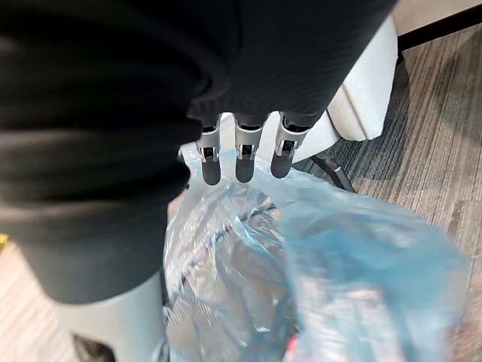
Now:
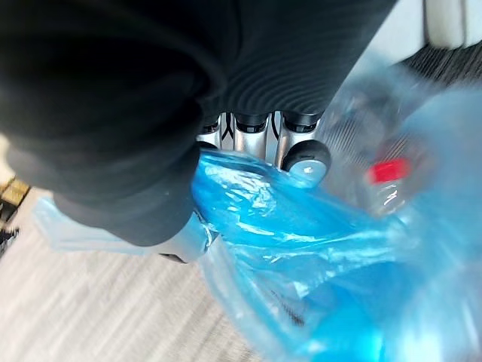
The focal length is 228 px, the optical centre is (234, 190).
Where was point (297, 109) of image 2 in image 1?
on the gripper
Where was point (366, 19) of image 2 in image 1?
on the gripper
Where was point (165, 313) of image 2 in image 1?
out of view
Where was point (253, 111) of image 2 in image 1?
on the gripper
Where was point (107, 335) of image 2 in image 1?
out of view
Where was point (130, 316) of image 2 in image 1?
out of view
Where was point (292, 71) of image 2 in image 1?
on the gripper
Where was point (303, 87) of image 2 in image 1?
on the gripper
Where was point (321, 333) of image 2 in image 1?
out of view
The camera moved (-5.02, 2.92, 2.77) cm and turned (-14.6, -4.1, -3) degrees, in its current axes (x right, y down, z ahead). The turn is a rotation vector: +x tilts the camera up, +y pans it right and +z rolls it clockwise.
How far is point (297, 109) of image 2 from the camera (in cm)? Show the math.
In image 1: it moves with the camera, so can't triangulate
Estimated depth: about 7.6 cm
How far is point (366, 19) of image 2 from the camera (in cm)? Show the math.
In image 1: it moves with the camera, so can't triangulate
Estimated depth: about 5.0 cm
